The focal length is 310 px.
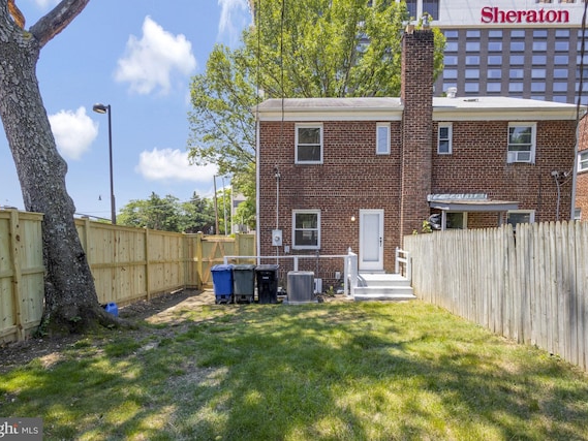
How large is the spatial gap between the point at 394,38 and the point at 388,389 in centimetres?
1837

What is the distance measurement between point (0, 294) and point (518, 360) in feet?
23.2

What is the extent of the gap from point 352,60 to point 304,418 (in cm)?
1857

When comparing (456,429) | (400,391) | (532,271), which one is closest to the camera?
(456,429)

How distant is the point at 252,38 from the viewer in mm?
18081

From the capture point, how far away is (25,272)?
15.8 feet

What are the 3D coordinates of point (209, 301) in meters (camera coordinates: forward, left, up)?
(9.02, 2.45, -2.34)

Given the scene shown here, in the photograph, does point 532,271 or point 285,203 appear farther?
point 285,203

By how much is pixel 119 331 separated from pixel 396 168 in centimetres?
899

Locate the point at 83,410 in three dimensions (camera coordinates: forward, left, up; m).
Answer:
(2.98, 2.00, -1.80)

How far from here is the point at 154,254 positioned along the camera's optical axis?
9087mm

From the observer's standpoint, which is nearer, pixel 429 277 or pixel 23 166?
pixel 23 166

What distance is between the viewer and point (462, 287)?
240 inches

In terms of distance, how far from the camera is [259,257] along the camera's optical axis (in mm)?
9790

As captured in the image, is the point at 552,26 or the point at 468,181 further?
the point at 552,26

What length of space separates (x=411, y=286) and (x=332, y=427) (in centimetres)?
688

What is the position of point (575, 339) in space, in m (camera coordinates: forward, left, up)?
(3.59, -3.36, -1.42)

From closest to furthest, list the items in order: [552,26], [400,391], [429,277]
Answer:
[400,391], [429,277], [552,26]

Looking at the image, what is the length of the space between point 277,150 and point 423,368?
27.4 ft

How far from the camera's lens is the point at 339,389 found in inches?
128

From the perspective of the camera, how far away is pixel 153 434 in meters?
2.61

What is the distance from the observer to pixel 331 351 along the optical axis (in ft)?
14.3

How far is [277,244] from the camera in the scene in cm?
1038
